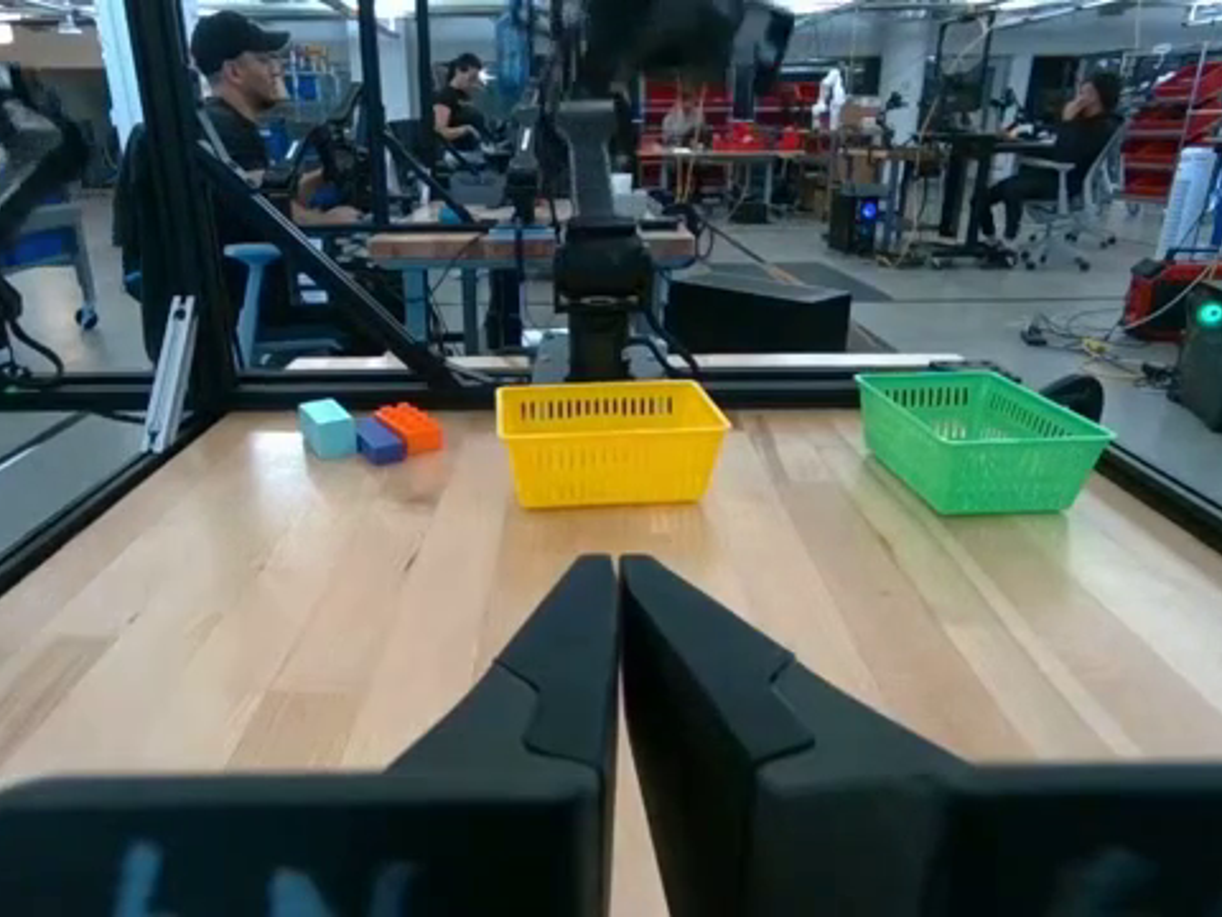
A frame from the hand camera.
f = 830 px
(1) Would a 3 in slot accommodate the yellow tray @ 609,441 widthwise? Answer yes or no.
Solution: No.
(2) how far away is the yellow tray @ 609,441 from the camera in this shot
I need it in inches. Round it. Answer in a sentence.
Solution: It's roughly 21 in from the lens.
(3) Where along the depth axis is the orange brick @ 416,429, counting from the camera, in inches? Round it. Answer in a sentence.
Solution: I'd estimate 26 in.
